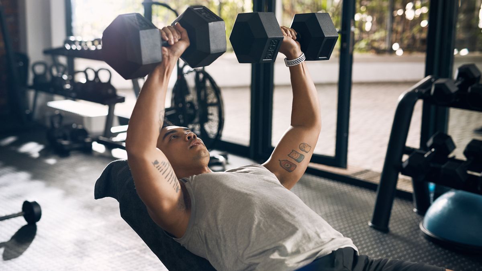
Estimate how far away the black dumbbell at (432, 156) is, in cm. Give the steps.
Endpoints: (402, 174), (452, 138)
Actual span ≈ 27.4 cm
Span in the image = √((452 - 402)² + (174 - 138)²) = 62 px
Focal length ≈ 480 px
Distance = focal length · actual span / span in the image = 480 · 27.4 / 62 = 212.1 cm
